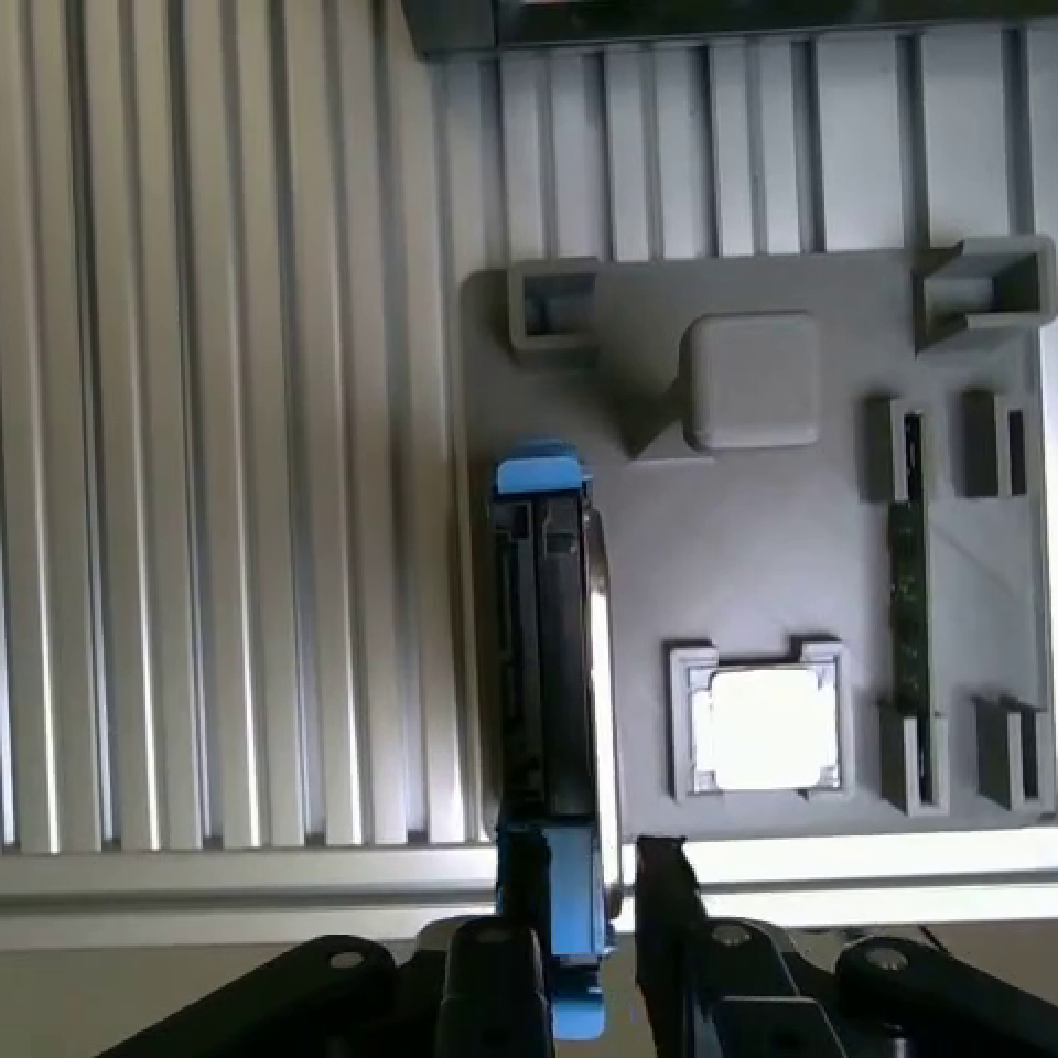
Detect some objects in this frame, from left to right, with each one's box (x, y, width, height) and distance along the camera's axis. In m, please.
1. gray plastic board: [461, 251, 584, 587]; 0.316 m
2. silver CPU chip: [672, 644, 174, 152]; 0.303 m

